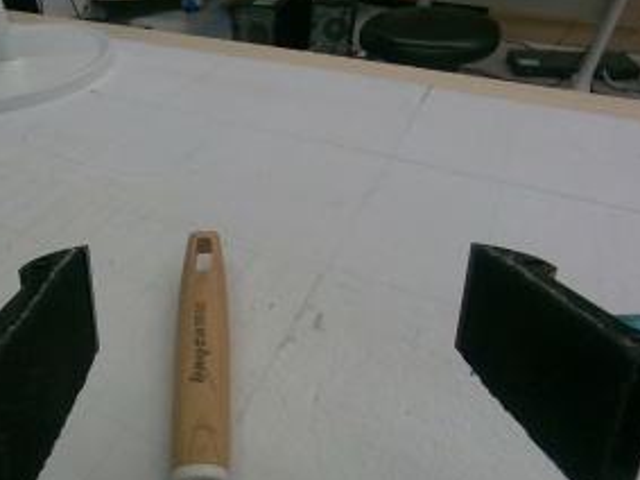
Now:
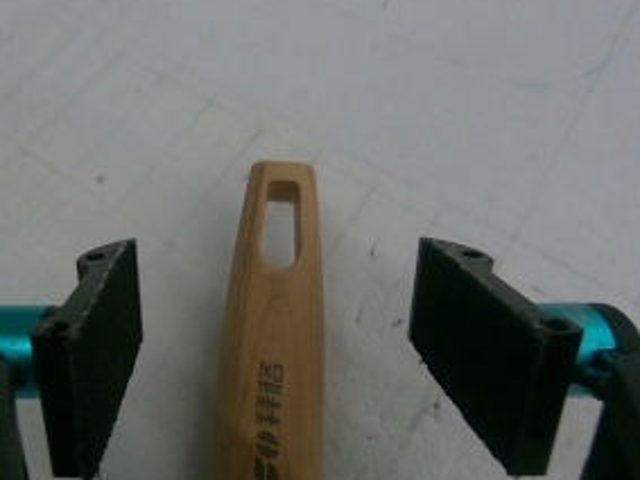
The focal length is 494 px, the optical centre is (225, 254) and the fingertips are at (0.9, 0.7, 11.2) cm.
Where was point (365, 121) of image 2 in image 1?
[250, 225]
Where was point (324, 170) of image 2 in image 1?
[230, 247]
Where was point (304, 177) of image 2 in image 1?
[213, 236]
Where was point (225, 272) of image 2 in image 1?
[178, 297]
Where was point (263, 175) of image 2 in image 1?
[193, 236]
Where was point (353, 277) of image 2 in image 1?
[248, 290]
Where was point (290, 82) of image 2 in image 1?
[211, 212]
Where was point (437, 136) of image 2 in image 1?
[288, 228]
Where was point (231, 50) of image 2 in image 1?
[179, 202]
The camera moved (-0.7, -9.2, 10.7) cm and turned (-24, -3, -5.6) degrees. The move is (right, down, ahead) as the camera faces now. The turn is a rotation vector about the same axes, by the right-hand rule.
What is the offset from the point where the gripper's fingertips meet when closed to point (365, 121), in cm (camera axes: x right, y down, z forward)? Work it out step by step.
In image 1: (250, 225)
Lens distortion: small
Corrected for the turn = (250, 225) rotated by (24, 3, 5.6) degrees = (295, 3)
Parallax in y = 3 - 121 = -118 px
Pixels from centre = 3 - 254 = -251 px
Depth = (focal length * move down - pixels from centre * move ahead) / parallax = (494 * (-9.2) - (-251) * 10.7) / (-118) = (-4544.8 - (-2685.7)) / (-118) = -1859.1 / (-118) = 15.8 cm
Right of the camera = (x - centre x) * depth / focal length = (365 - 225) * 15.8 / 494 = 4.5 cm
Down from the camera = (y - centre y) * depth / focal length = (121 - 254) * 15.8 / 494 = -4.3 cm
From the fingertips = (right, down, depth) - fingertips = (4.5, -4.3, 15.8) - (0.9, 0.7, 11.2) = (3.6, -5.0, 4.6) cm
Between the fingers? no
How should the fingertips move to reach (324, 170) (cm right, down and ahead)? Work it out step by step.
In image 1: (230, 247)
Lens distortion: small
Corrected for the turn = (230, 247) rotated by (24, 3, 5.6) degrees = (270, 28)
Parallax in y = 28 - 170 = -142 px
Pixels from centre = 28 - 254 = -226 px
Depth = (focal length * move down - pixels from centre * move ahead) / parallax = (494 * (-9.2) - (-226) * 10.7) / (-142) = (-4544.8 - (-2418.2)) / (-142) = -2126.6 / (-142) = 15.0 cm
Right of the camera = (x - centre x) * depth / focal length = (324 - 225) * 15.0 / 494 = 3.0 cm
Down from the camera = (y - centre y) * depth / focal length = (170 - 254) * 15.0 / 494 = -2.6 cm
From the fingertips = (right, down, depth) - fingertips = (3.0, -2.6, 15.0) - (0.9, 0.7, 11.2) = (2.1, -3.3, 3.8) cm
Between the fingers? no
